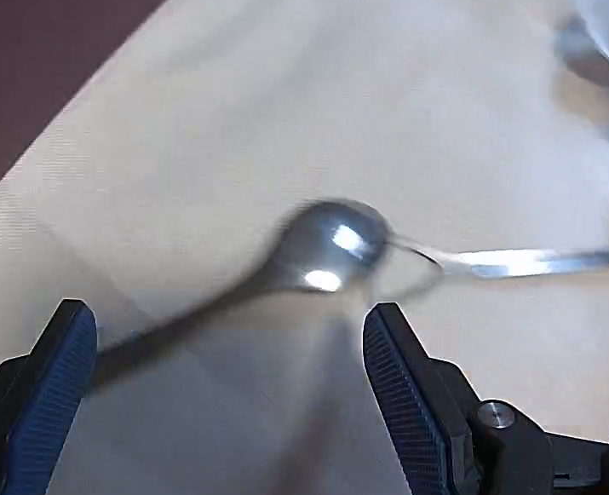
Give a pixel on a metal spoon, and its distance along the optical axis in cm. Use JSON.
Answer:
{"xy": [332, 245], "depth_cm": 15.9}

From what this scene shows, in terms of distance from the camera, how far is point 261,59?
179mm

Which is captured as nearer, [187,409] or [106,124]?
[187,409]

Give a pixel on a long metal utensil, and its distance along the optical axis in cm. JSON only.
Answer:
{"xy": [551, 259], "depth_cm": 16.0}

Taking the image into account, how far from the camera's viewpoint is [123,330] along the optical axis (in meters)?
0.147

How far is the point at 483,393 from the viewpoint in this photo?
0.147m

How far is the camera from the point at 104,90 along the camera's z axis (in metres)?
0.172

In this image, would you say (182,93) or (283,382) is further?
(182,93)

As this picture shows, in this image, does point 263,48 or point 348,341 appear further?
point 263,48

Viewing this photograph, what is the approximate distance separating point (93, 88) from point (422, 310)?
136 mm

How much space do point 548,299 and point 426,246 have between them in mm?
45

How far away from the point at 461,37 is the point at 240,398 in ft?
0.494

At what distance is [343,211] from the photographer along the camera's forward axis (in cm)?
16.2

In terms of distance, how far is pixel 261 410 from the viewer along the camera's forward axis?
142 millimetres

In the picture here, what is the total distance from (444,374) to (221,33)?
147mm

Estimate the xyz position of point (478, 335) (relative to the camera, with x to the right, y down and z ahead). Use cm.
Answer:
(5.3, 2.7, 15.2)

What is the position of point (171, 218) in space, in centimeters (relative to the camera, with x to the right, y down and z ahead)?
(-4.1, -0.9, 15.9)

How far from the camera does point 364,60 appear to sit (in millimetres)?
180

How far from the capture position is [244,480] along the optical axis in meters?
0.136
